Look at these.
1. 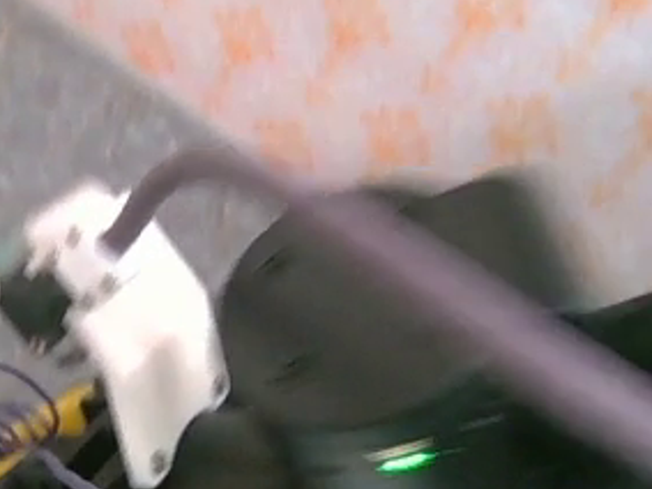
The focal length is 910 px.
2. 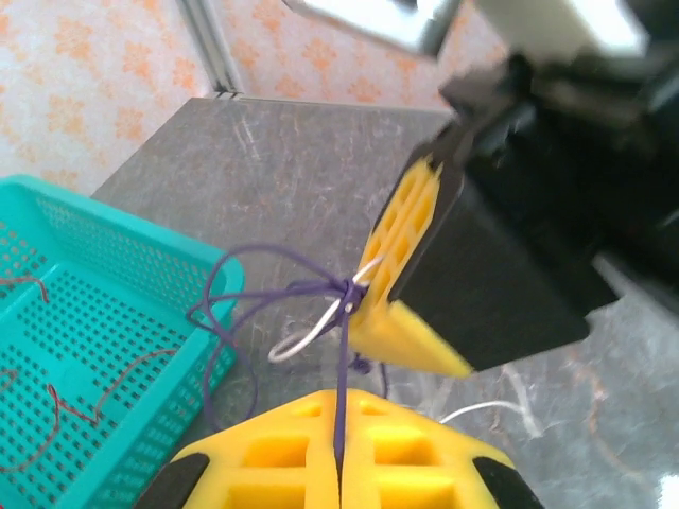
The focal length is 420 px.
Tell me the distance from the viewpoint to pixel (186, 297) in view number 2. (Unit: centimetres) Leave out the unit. 37
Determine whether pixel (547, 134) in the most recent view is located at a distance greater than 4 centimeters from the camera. yes
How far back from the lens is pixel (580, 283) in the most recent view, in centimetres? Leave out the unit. 11
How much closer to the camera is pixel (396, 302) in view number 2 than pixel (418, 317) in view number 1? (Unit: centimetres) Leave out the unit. 5
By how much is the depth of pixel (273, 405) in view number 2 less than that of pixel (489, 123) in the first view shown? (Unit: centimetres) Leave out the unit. 33
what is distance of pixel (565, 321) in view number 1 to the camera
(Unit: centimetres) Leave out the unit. 16
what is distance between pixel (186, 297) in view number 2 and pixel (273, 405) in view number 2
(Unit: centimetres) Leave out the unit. 12
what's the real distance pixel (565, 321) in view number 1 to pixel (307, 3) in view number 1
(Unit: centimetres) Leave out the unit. 56
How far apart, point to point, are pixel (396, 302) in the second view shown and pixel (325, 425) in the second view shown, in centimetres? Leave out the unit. 4
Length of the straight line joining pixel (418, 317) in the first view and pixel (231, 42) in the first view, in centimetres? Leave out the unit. 59
